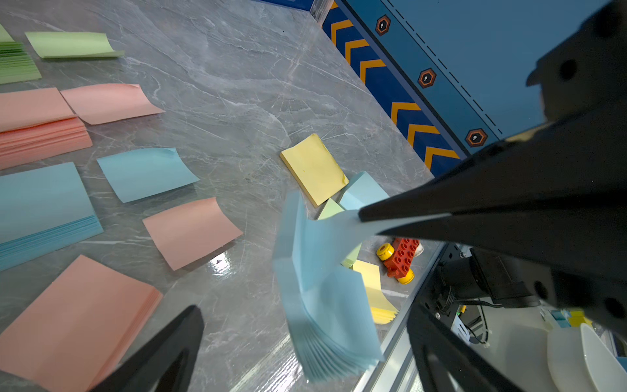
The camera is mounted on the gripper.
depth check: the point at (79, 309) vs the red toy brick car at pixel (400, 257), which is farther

It's the red toy brick car at pixel (400, 257).

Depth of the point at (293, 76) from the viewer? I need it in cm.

Maybe 48.8 cm.

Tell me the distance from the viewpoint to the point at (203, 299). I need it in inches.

Approximately 9.0 in.

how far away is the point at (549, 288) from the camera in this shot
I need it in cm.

The point at (549, 288) sits about 9.5 cm away.

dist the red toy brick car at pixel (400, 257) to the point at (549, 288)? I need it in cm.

Best guess: 26.8 cm.

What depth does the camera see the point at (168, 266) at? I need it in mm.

I'd say 228 mm.

